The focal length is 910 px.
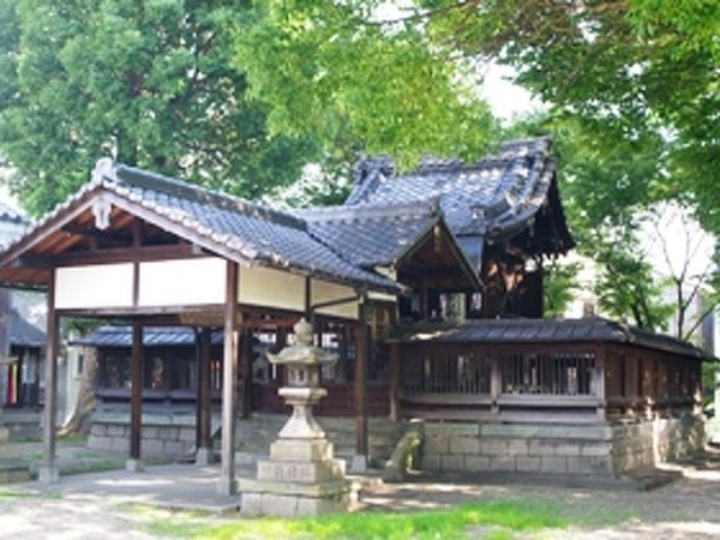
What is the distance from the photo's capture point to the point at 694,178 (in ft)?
52.8

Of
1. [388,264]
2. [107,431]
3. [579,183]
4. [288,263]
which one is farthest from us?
[579,183]

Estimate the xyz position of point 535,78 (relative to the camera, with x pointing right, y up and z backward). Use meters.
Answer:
(2.74, 2.99, -14.26)

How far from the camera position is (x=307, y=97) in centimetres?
1387

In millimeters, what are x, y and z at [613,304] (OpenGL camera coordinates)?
(8834, -1190, -31813)

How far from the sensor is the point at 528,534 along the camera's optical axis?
11.2 metres

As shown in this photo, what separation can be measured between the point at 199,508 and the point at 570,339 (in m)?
8.72

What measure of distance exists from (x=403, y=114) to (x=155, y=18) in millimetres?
14830

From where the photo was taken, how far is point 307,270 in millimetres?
14394

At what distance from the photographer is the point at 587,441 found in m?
18.2

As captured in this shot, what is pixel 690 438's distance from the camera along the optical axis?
2547 centimetres

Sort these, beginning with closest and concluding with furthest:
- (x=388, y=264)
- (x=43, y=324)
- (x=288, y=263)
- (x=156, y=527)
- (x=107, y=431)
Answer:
1. (x=156, y=527)
2. (x=288, y=263)
3. (x=388, y=264)
4. (x=107, y=431)
5. (x=43, y=324)

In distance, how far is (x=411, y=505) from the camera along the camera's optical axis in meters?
14.1

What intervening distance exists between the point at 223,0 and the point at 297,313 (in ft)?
45.7

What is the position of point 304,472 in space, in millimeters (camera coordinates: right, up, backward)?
(-795, -2878, -12988)

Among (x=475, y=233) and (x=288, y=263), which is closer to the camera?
(x=288, y=263)

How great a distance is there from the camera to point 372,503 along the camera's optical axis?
563 inches

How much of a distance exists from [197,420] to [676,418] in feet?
41.6

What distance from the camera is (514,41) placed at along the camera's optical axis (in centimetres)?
1350

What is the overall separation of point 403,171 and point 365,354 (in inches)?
188

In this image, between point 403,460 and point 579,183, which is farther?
point 579,183

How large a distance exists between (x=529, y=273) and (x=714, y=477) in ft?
32.9
